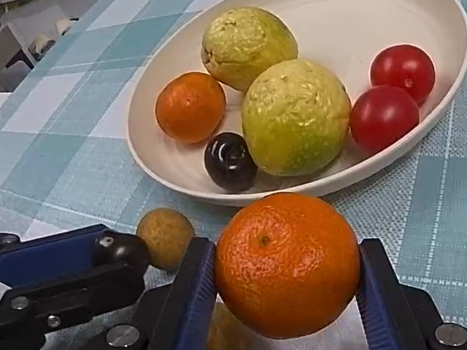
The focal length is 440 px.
Operator: For a two-finger grasp, how wide is the orange near (285,252)?
A: 0.038 metres
B: 0.070 metres
Robot: A
Operator: Which is closer: the cream plate near (345,13), the orange near (285,252)?
A: the orange
B: the cream plate
Robot: A
